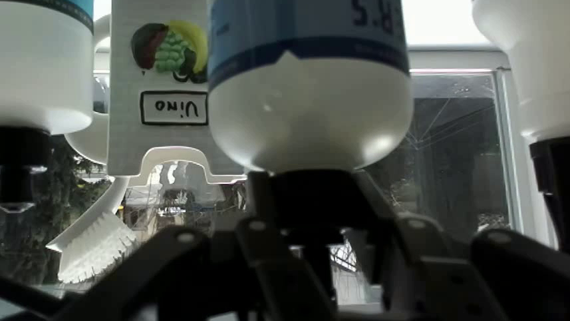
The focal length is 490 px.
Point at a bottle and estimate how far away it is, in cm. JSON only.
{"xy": [311, 103], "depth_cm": 13.5}
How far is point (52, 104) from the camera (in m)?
0.196
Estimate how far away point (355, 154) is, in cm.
14.6
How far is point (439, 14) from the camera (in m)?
0.529
